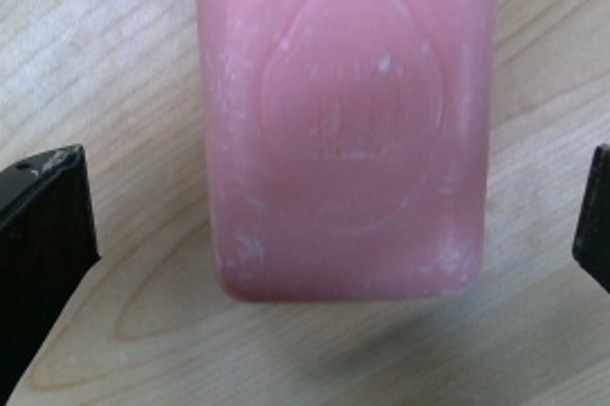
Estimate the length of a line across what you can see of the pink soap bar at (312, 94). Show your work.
True size ≈ 4.9 cm
Edges: (205, 94), (490, 94)
Size in pixels = 490 − 205 = 285 px
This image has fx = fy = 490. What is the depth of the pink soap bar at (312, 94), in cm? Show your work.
Distance from the camera = focal length × true size ÷ size in pixels = 490 × 4.9 ÷ 285 = 8.4 cm
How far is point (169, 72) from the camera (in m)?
0.112
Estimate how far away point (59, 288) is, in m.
0.079
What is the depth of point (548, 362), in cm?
12.8
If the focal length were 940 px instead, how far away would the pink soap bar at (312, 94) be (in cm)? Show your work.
Distance from the camera = focal length × true size ÷ size in pixels = 940 × 4.9 ÷ 285 = 16.2 cm
